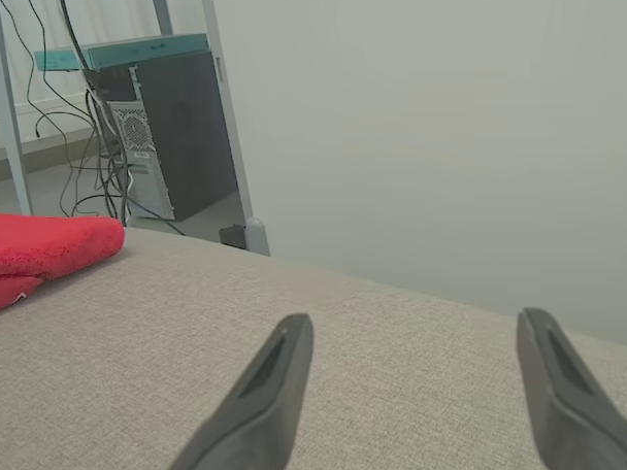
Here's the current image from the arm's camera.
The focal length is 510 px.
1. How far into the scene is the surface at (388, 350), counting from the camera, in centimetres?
About 31.8 cm from the camera.
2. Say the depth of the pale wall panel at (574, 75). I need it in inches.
Maybe 18.9 in.
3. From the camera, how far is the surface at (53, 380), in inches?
It's roughly 13.1 in from the lens.
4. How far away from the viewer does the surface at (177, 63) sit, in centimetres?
It's roughly 147.0 cm from the lens.
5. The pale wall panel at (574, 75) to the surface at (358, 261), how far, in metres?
roughly 0.417 m
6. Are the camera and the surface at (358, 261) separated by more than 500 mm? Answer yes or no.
yes
